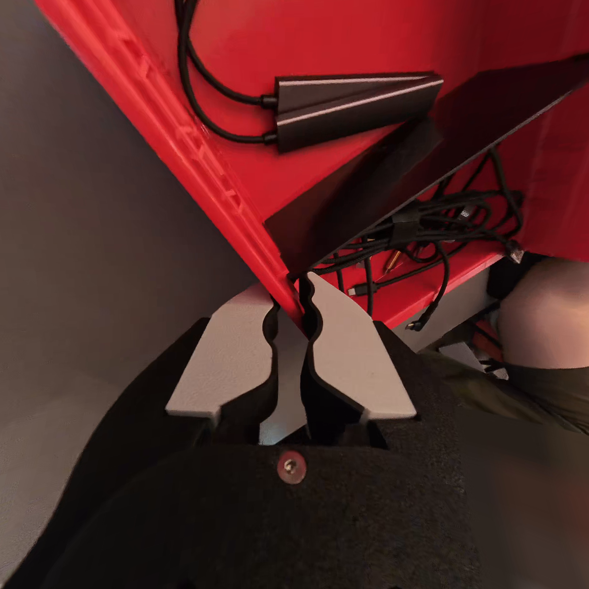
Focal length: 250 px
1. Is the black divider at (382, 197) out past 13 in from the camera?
No.
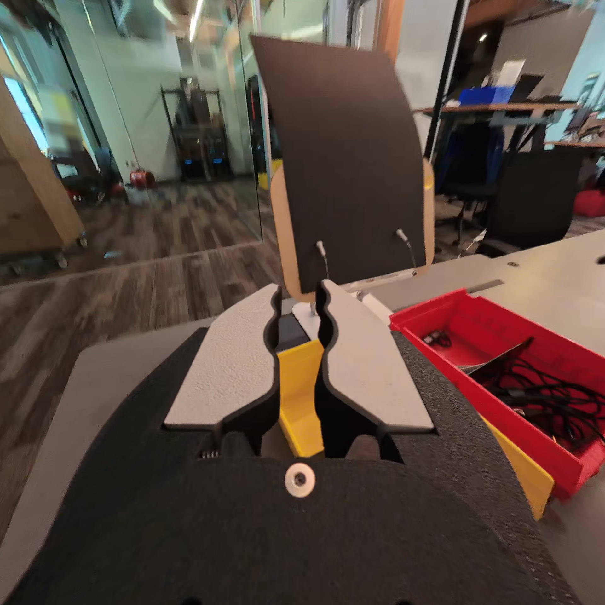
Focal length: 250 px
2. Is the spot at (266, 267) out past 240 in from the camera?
No.
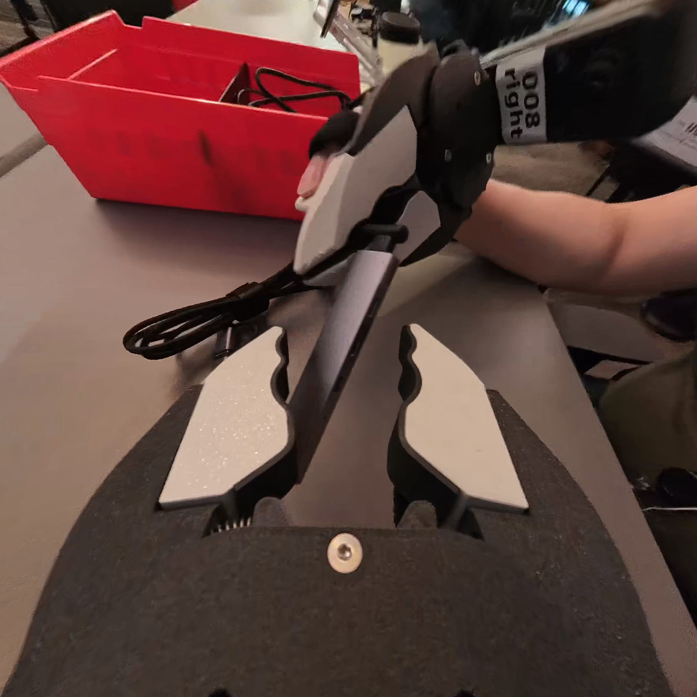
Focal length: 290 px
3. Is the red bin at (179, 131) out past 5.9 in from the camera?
Yes.
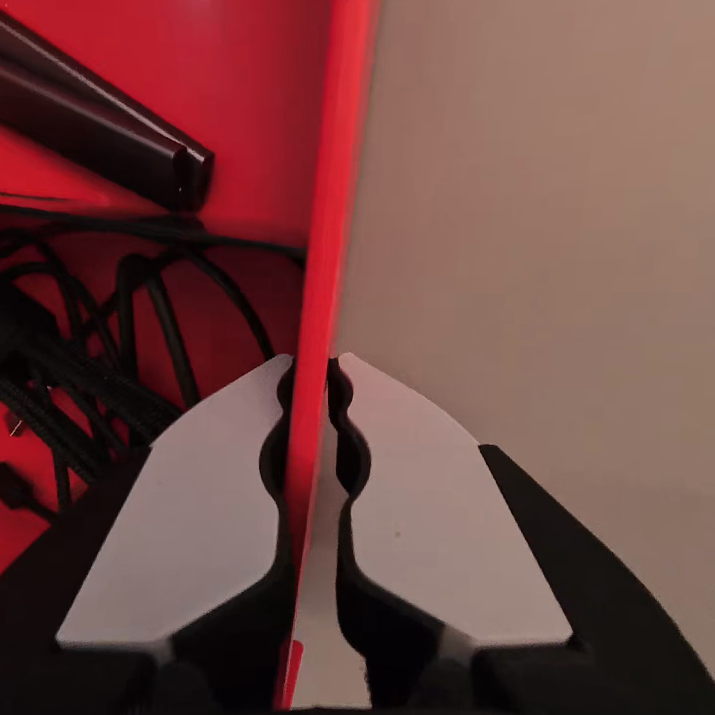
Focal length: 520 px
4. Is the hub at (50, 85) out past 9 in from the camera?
No.
